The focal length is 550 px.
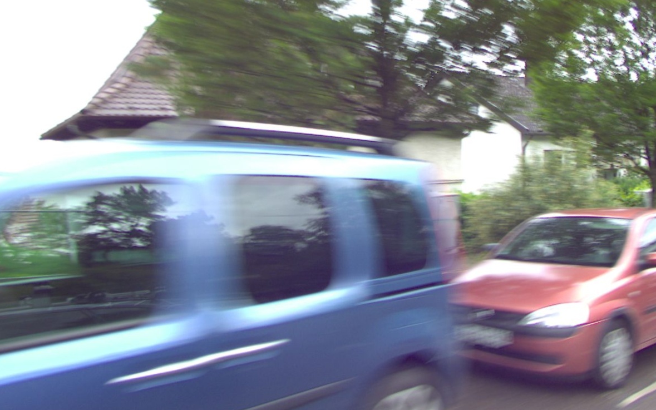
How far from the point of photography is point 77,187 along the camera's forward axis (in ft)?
6.63

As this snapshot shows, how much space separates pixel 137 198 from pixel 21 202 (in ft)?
1.28

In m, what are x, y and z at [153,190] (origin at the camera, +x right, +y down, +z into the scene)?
(-0.70, -0.06, 2.22)

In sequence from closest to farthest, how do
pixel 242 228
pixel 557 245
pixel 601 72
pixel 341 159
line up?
pixel 242 228 → pixel 341 159 → pixel 557 245 → pixel 601 72

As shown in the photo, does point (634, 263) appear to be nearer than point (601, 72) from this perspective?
Yes

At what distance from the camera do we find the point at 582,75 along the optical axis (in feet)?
42.9

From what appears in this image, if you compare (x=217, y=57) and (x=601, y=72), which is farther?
(x=601, y=72)

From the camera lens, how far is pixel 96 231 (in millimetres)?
2087

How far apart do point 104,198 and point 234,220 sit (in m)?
0.53

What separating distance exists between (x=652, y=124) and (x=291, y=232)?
1076cm

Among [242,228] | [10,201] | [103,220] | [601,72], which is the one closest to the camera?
[10,201]

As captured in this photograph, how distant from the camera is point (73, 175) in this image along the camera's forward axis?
2.03 m

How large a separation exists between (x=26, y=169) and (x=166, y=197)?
20.2 inches

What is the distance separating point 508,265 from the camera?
5.20 m

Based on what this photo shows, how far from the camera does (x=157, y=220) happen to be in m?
2.17

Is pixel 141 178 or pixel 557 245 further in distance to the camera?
pixel 557 245

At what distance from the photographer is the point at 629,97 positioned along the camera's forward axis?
1082cm

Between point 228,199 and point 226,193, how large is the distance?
10 centimetres

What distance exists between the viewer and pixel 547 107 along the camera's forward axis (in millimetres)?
12108

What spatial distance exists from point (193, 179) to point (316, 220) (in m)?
0.58

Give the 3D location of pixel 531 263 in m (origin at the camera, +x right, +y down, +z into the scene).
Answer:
(1.89, 0.52, 5.15)

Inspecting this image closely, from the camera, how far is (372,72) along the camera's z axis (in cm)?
661

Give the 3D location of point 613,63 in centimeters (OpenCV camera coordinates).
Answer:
(582, -277, 1122)
